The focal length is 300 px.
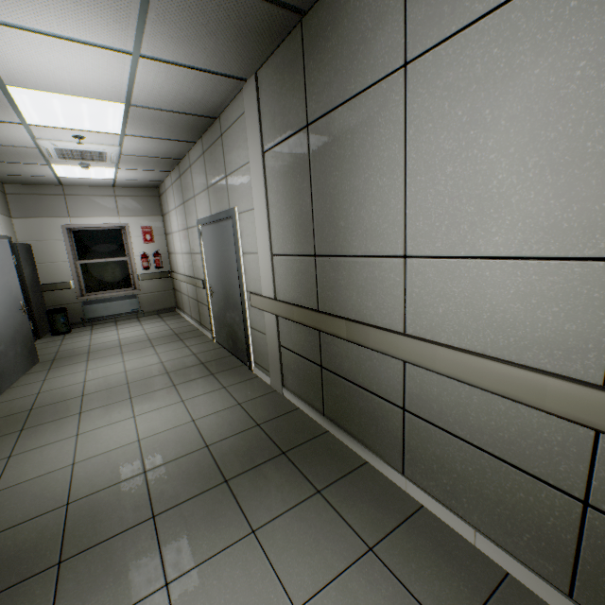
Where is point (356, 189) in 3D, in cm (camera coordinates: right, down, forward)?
(36, -76, 203)

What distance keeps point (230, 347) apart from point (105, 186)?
5506 mm

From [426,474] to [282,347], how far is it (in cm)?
186

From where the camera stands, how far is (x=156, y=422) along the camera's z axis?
3.13 metres

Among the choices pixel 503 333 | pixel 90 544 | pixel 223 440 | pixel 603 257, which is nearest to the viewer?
pixel 603 257

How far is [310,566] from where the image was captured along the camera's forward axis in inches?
64.9

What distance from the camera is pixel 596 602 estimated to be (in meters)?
1.28

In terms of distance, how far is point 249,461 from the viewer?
2.47m

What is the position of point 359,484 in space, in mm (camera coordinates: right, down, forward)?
(411, 1307, 2172)

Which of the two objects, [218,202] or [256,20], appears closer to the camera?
[256,20]

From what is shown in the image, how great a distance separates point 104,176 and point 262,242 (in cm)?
510

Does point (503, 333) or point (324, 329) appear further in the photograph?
point (324, 329)

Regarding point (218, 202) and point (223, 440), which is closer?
point (223, 440)

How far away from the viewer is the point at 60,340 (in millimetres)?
6371

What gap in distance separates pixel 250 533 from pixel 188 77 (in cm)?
373

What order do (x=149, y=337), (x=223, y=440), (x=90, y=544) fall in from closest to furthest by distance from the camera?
(x=90, y=544)
(x=223, y=440)
(x=149, y=337)

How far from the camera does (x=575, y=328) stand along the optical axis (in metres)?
1.18

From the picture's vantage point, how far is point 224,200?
13.4ft

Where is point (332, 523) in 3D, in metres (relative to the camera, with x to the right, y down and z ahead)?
(0.19, 1.38, 1.89)

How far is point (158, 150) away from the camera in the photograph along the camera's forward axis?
4.86m

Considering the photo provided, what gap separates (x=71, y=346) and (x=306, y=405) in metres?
5.39

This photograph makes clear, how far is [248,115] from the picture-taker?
3070 millimetres

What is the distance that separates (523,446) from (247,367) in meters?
3.47
